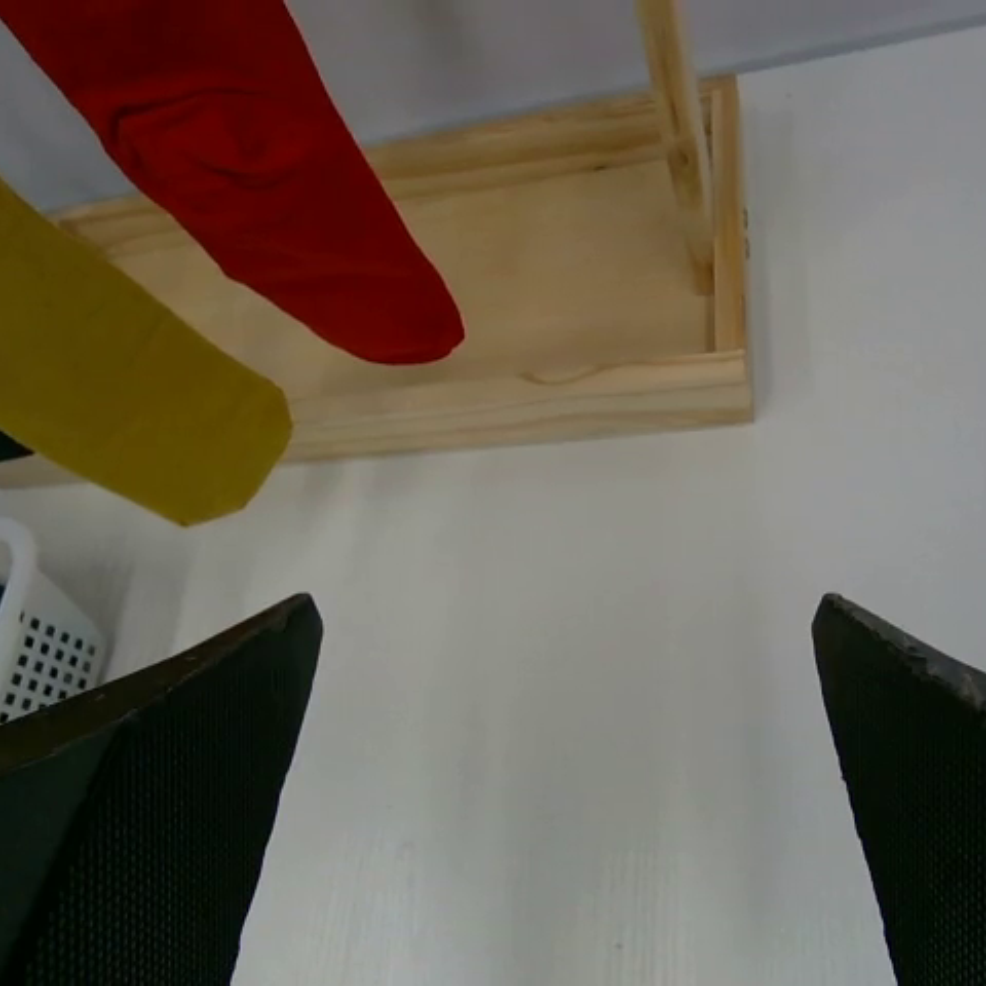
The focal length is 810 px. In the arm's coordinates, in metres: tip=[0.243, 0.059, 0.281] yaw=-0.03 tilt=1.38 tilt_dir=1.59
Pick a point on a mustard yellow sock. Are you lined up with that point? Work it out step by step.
Mustard yellow sock: at (46, 339)
Spot straight below the gripper: (725, 810)
Error right in the image ≈ -0.210 m
Error up in the image ≈ 0.140 m
Image right, in the arm's axes = (cos(yaw), sin(yaw)) = (cos(-0.03), sin(-0.03)) = (1.000, -0.030)
Image up, in the arm's axes = (-sin(yaw), cos(yaw)) = (0.030, 1.000)
Move = error right × image right + error up × image up = -0.210 × (1.000, -0.030) + 0.140 × (0.030, 1.000) = (-0.206, 0.146) m
New position = tip + move = (0.243, 0.059) + (-0.206, 0.146) = (0.037, 0.205) m
Length of the move = √((-0.206)² + 0.146²) = 0.252 m
Lined up (within 0.02 m)? 0.252 ≥ 0.02, so no
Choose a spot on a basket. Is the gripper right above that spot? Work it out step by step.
Basket: at (42, 656)
Spot straight below the gripper: (725, 810)
Error right in the image ≈ -0.357 m
Error up in the image ≈ 0.083 m
Image right, in the arm's axes = (cos(yaw), sin(yaw)) = (cos(-0.03), sin(-0.03)) = (1.000, -0.030)
Image up, in the arm's axes = (-sin(yaw), cos(yaw)) = (0.030, 1.000)
Move = error right × image right + error up × image up = -0.357 × (1.000, -0.030) + 0.083 × (0.030, 1.000) = (-0.355, 0.094) m
New position = tip + move = (0.243, 0.059) + (-0.355, 0.094) = (-0.112, 0.153) m
Length of the move = √((-0.355)² + 0.094²) = 0.367 m
Lined up (within 0.02 m)? 0.367 ≥ 0.02, so no
